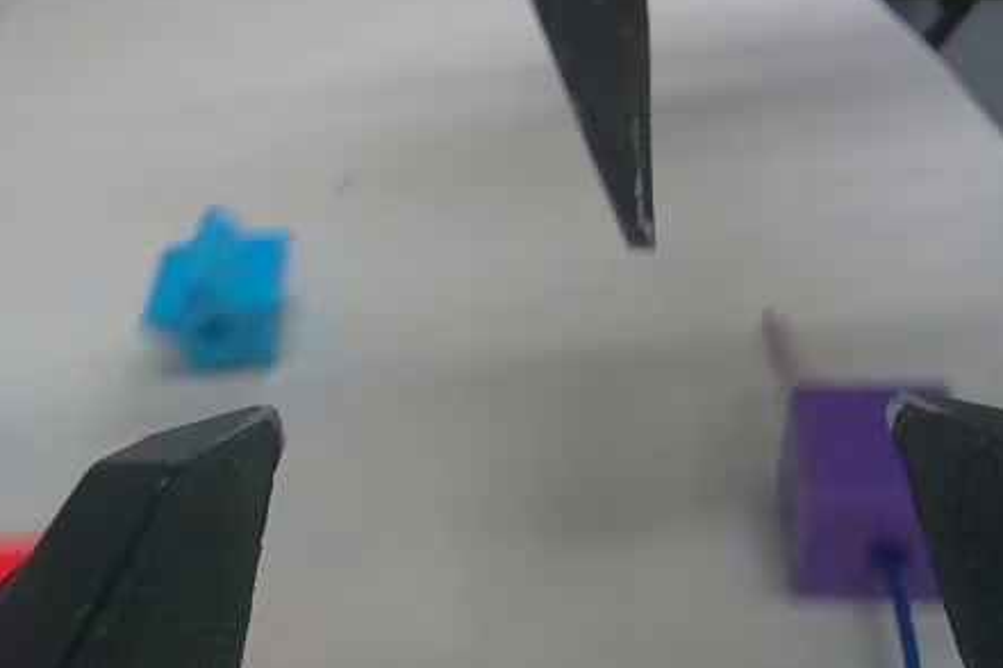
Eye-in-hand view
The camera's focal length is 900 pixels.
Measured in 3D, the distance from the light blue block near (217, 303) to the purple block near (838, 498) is 14.2 cm.
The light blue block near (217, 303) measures 3.4 cm across.
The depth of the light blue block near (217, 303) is 21.0 cm.
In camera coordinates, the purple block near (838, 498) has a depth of 14.9 cm.
